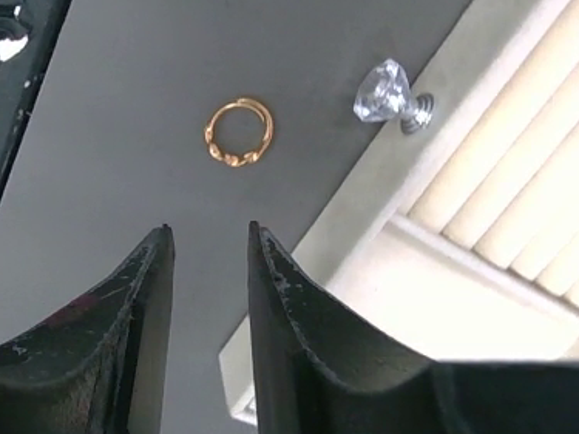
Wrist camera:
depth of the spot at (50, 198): 183 millimeters
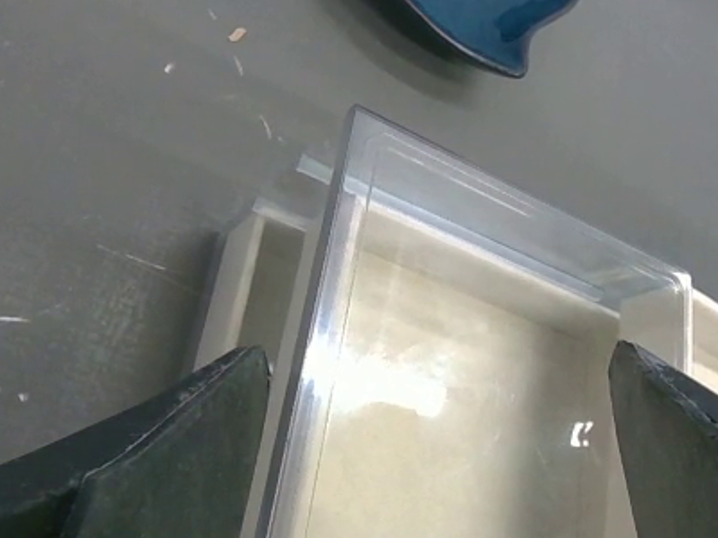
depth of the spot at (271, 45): 302 millimeters
